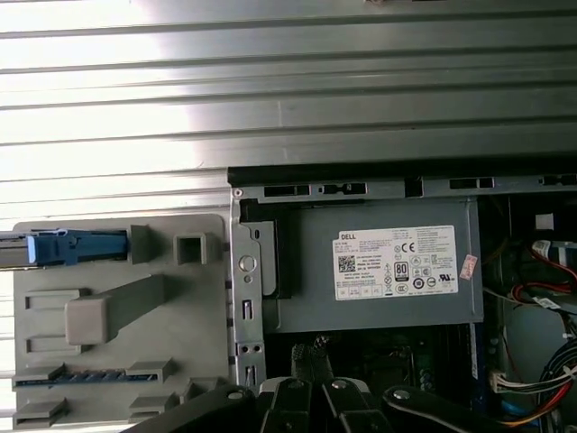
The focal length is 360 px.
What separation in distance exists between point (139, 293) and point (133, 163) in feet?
0.488

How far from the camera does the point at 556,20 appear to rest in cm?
38.9

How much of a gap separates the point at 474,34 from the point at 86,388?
1.828ft

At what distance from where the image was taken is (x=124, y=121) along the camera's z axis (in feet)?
1.238

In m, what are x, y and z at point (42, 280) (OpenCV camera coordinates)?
(-0.252, 0.062, 0.362)

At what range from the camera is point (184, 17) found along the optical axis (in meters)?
0.381

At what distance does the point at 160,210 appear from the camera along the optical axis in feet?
1.232

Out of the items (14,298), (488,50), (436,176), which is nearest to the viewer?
(436,176)

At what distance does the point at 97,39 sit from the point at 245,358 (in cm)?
37.1

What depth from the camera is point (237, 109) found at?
0.380 meters

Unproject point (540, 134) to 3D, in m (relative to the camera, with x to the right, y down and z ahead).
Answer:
(0.274, -0.093, 0.383)

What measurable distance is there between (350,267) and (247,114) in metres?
0.229

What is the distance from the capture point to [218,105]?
380 mm

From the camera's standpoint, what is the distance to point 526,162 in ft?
0.699

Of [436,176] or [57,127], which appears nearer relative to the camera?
[436,176]

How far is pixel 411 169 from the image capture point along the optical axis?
211 mm

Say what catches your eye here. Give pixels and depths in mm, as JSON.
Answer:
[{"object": "thin blue strip", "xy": [96, 376], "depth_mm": 347}]

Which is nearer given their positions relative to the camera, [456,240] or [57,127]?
[456,240]
